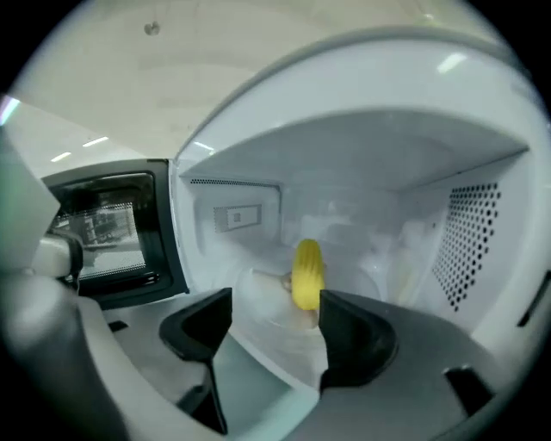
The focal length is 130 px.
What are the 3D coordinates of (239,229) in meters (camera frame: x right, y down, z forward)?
(-0.081, 0.015, 0.294)

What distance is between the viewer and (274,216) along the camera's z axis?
0.368 metres

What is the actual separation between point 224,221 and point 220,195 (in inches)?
2.20

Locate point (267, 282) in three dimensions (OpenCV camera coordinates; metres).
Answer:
(-0.013, 0.098, 0.202)

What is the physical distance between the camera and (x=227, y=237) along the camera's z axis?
0.265 meters

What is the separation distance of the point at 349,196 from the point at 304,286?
0.730 ft

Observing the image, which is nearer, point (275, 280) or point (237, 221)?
point (275, 280)

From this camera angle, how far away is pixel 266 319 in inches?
5.37

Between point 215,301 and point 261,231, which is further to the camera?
point 261,231

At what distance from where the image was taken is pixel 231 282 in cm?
19.6

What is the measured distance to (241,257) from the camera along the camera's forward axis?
270 millimetres

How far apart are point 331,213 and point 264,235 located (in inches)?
7.21

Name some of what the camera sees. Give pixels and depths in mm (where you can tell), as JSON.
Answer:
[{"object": "glass plate", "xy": [261, 295]}, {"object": "corn", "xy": [307, 274], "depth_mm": 167}, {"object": "microwave", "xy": [371, 121]}]

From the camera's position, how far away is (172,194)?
0.165 m

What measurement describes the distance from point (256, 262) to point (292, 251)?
95mm

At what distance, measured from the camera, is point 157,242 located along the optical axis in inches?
6.59

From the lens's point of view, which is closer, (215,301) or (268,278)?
(215,301)

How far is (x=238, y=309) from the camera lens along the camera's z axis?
0.487 feet
